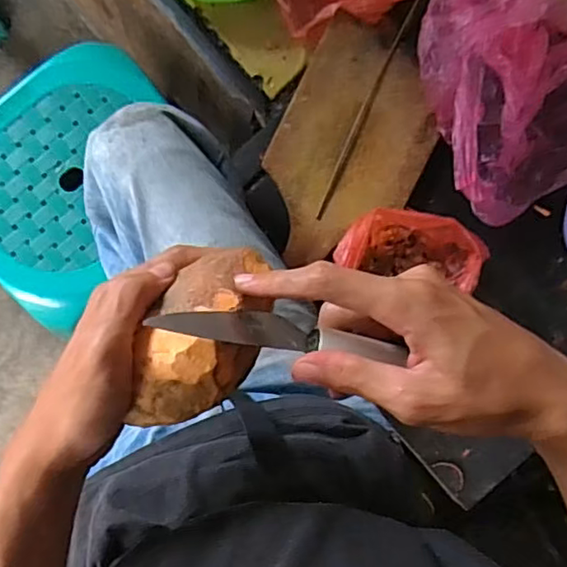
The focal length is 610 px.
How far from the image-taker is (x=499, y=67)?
657mm

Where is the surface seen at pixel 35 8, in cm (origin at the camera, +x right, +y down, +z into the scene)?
(-54.3, -57.7, 145.7)

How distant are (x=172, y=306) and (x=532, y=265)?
1.823ft

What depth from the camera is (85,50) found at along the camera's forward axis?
826mm

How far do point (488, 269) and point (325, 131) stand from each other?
0.25m

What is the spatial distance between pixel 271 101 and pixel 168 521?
506 mm

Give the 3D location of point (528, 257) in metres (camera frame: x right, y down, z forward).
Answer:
(0.289, -0.023, 0.742)

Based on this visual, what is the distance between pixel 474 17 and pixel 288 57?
0.647ft

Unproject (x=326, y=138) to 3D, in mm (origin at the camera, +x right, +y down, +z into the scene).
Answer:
(47, -151, 714)

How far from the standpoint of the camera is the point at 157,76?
110.2 centimetres

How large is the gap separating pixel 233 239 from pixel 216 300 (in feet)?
0.85

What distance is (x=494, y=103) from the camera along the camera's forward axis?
688 mm

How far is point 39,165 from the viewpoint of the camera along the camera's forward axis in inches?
31.26

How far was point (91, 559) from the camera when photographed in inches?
15.53

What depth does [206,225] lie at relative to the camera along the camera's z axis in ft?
1.86

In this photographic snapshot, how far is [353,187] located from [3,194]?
43.2 centimetres

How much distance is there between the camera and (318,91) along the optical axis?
717mm

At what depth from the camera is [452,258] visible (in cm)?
69.7
